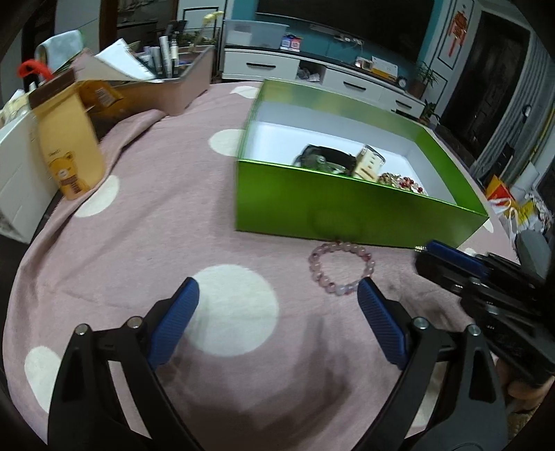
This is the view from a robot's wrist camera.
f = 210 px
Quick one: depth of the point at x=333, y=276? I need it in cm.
16.7 centimeters
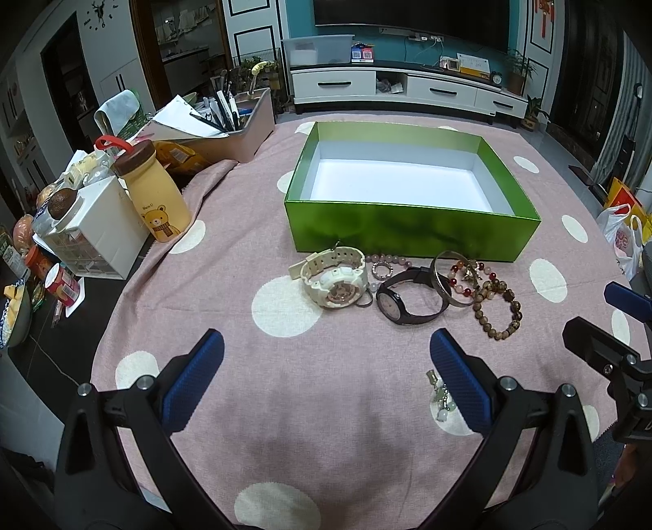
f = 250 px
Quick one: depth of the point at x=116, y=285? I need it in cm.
26.7 centimeters
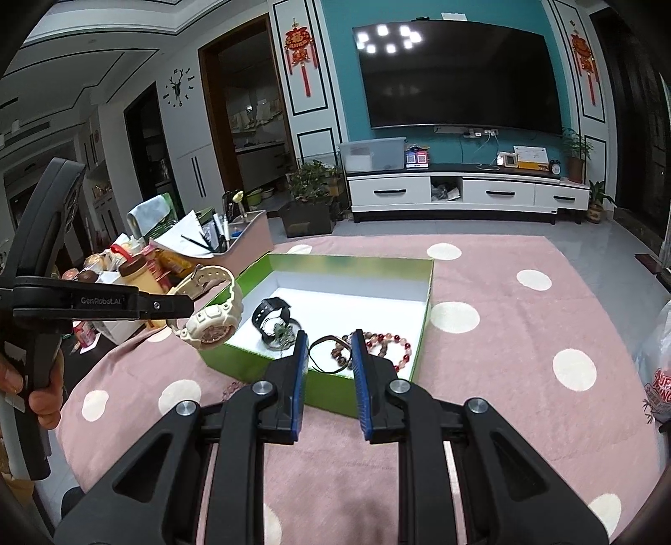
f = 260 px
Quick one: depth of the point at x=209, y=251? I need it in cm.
52.2 centimeters
